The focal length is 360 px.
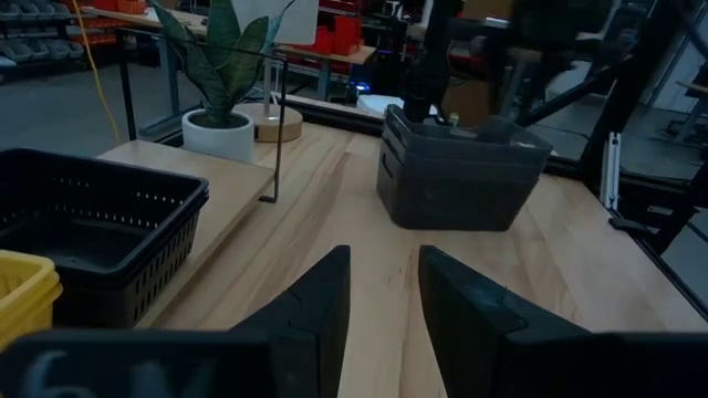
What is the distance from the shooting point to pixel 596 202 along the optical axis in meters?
0.66

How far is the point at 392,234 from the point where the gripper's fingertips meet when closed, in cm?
34.9

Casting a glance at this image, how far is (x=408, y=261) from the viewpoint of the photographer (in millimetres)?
416

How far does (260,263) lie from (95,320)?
178mm

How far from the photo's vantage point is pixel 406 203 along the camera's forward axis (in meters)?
0.46

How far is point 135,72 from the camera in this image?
3498 millimetres

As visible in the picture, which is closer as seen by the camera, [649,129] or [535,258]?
[535,258]

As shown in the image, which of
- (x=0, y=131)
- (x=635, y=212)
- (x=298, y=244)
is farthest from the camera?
(x=0, y=131)

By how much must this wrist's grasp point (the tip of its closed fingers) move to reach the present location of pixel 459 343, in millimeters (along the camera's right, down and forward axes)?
(12, 11, -34)

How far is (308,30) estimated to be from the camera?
45.6 cm

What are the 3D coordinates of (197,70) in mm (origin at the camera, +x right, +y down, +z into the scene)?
(-188, -156, 420)

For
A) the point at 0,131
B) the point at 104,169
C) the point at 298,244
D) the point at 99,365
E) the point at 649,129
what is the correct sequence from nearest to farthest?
the point at 99,365, the point at 104,169, the point at 298,244, the point at 0,131, the point at 649,129

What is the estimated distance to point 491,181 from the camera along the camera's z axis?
0.44 meters

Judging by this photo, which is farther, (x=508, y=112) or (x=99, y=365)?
(x=508, y=112)

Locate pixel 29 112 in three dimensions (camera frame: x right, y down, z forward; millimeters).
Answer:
(-2201, -607, 2381)

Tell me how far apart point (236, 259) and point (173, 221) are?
0.14m

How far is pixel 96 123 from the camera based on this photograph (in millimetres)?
2389

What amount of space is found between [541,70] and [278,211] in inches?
13.77

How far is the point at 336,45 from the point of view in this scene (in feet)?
6.60

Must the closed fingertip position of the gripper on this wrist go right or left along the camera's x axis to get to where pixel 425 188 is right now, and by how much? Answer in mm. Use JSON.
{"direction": "right", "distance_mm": 74}

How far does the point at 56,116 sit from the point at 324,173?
8.901ft

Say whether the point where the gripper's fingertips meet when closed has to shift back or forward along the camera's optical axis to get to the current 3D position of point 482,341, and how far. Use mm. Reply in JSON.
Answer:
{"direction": "back", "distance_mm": 44}

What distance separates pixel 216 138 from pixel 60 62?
3.90m

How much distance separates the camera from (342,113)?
31.38 inches

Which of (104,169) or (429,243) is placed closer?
(104,169)

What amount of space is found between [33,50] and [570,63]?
13.560 feet

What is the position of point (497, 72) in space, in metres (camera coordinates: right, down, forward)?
(0.159, -0.148, 0.404)
